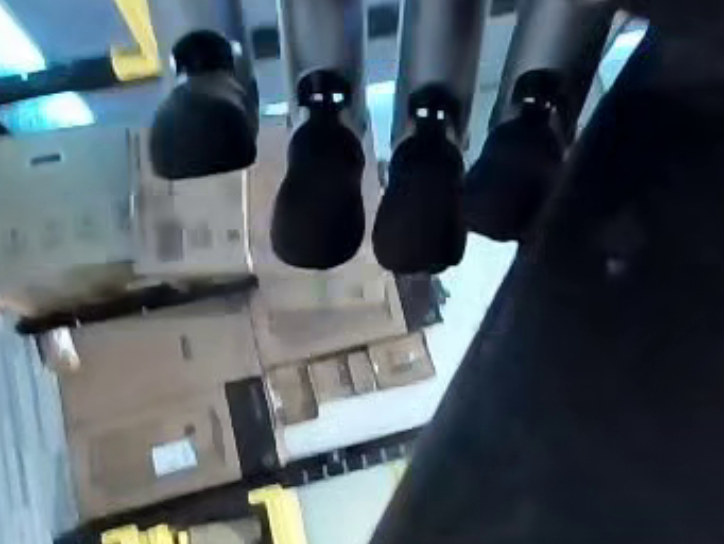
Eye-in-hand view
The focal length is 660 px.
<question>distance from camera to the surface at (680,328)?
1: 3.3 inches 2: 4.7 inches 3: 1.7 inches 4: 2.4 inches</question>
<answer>1: 3.3 inches</answer>
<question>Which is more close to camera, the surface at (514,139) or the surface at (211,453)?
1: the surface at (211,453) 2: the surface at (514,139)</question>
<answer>2: the surface at (514,139)</answer>
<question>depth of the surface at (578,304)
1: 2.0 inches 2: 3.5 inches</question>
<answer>2: 3.5 inches</answer>
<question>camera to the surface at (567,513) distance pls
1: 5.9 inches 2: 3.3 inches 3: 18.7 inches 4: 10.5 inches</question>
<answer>2: 3.3 inches</answer>
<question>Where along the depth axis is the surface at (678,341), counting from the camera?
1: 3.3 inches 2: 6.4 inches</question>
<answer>1: 3.3 inches</answer>
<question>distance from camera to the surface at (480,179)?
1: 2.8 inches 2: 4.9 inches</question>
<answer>2: 4.9 inches</answer>
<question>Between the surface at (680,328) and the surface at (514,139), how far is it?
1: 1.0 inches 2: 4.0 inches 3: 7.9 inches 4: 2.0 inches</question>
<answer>4: 2.0 inches</answer>
